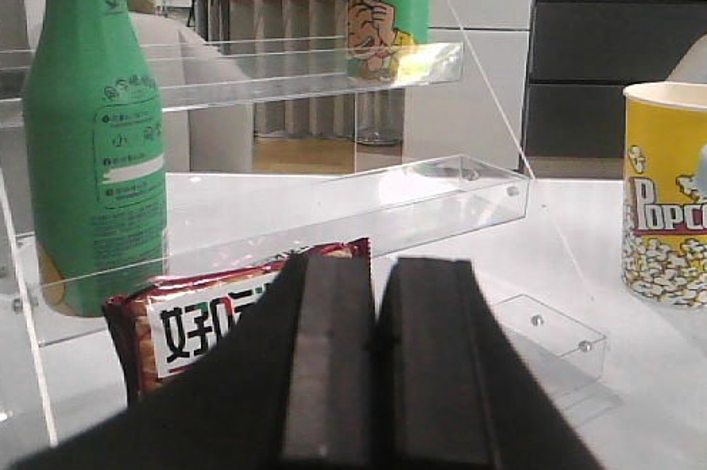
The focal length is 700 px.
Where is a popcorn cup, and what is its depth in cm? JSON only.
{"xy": [674, 228], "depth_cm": 57.7}
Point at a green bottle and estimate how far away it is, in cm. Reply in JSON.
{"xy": [91, 97], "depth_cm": 33.3}
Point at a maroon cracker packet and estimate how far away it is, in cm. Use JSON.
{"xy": [166, 325], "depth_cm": 32.6}
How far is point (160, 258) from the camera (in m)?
0.361
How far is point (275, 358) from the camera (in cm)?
8.1
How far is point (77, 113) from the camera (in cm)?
33.2
